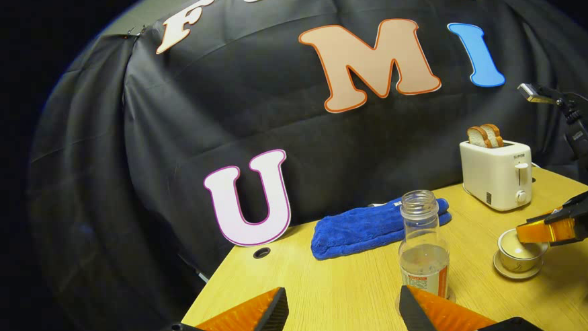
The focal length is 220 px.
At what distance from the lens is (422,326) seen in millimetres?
65

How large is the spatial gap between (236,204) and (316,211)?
244 millimetres

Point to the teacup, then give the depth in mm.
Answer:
(519, 249), 154 mm

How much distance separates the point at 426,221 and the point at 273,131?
1.624 feet

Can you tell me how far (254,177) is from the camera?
634 millimetres

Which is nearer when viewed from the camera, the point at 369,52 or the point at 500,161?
the point at 500,161

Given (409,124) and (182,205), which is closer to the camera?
(409,124)

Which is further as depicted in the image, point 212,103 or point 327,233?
point 212,103

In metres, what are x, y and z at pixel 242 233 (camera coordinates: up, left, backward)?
(-0.219, 0.162, -0.601)

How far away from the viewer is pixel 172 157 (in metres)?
0.647

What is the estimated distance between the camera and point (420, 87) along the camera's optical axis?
49.0 centimetres

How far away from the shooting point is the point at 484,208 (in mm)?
355

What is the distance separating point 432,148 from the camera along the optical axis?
0.536 metres

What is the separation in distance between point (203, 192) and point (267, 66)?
46.8 cm

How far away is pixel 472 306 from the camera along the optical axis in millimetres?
140

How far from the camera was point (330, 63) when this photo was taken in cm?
51.6

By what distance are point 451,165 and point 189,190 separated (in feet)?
2.791

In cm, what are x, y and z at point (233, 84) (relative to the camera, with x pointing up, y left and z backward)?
(27.1, 18.6, -57.6)
